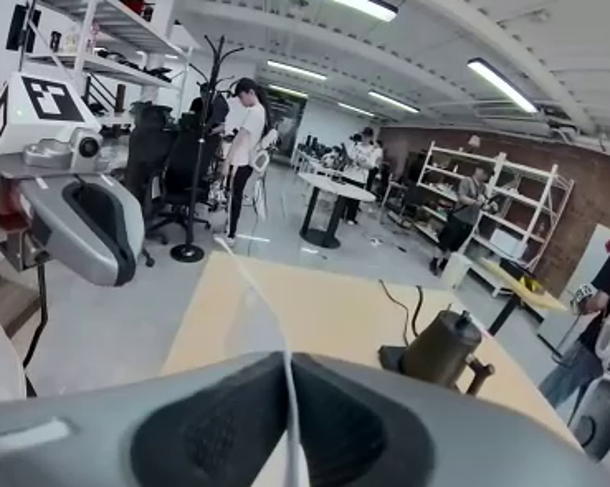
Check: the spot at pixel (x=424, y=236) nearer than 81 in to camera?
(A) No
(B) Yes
A

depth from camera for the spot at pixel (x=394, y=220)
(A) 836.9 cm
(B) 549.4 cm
B

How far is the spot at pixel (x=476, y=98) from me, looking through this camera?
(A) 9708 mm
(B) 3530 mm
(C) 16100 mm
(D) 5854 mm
B

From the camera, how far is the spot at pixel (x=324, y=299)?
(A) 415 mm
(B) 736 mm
B

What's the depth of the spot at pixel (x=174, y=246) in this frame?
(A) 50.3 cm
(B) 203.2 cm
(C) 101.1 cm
B

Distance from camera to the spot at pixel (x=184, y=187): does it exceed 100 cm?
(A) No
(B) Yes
B

